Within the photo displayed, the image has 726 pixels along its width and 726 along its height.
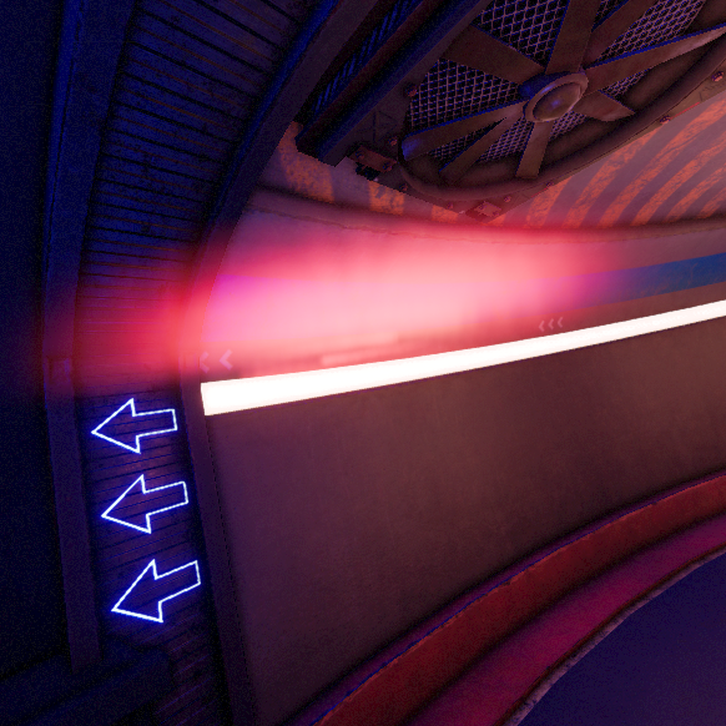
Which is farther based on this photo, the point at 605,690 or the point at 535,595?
the point at 535,595

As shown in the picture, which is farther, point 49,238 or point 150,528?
point 150,528

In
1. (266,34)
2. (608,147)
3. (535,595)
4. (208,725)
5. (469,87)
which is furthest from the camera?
(535,595)

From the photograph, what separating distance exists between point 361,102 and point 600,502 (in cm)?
1629

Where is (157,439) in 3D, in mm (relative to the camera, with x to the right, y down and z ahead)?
(-3882, 1432, 7483)

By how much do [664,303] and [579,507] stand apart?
1019cm

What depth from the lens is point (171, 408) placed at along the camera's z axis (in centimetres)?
780

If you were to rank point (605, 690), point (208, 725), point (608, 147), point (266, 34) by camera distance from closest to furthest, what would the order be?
point (266, 34) < point (208, 725) < point (608, 147) < point (605, 690)

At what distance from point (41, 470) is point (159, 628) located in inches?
128

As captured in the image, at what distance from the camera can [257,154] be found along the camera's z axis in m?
5.73

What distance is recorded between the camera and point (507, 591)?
476 inches

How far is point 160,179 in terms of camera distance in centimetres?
570

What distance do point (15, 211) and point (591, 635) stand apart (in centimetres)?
1548

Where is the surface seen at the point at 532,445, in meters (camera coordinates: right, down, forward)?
(6.14, 2.99, 14.85)

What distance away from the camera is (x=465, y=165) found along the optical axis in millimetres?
7797

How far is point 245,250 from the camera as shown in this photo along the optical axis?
7749 mm

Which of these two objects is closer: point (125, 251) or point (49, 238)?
point (49, 238)

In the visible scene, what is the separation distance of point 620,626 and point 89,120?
1571 centimetres

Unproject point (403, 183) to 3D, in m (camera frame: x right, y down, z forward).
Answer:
(0.73, -3.29, 7.23)

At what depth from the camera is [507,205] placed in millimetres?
9130

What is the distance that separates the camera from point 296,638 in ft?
29.0

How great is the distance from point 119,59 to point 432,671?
13062 mm

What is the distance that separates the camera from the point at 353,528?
10.5 m
